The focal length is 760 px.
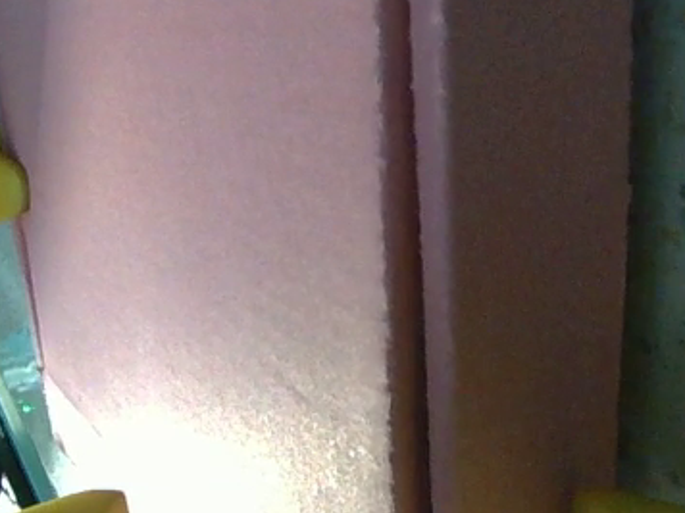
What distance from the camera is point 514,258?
8.1cm

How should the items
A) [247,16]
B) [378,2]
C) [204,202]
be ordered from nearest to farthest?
[378,2]
[247,16]
[204,202]

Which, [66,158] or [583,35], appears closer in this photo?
[583,35]

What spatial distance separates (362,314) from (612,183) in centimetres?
3.2

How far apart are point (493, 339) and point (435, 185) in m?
0.018

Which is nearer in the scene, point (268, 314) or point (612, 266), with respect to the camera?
point (612, 266)

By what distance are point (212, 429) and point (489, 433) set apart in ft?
0.220

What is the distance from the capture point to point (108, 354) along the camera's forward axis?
186mm

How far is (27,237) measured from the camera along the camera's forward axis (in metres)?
0.239

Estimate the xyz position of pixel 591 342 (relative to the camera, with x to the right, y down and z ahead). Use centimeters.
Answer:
(2.9, 1.0, 8.9)

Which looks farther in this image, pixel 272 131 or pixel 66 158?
pixel 66 158

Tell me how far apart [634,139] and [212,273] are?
0.218 ft

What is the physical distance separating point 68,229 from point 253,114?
114 millimetres

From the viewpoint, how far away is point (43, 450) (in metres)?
0.410

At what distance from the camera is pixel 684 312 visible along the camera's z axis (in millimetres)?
93

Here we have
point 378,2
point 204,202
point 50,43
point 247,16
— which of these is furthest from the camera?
point 50,43

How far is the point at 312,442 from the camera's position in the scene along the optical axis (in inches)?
4.13

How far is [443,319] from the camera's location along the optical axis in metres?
0.080

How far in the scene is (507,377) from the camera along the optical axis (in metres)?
0.084

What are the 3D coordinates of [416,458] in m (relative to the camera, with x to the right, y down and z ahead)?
(0.009, 0.024, 0.089)

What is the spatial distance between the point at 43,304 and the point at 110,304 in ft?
0.248

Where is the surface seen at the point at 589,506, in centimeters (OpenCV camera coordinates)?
(2.8, 2.8, 8.6)

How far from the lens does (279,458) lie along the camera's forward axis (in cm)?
11.5
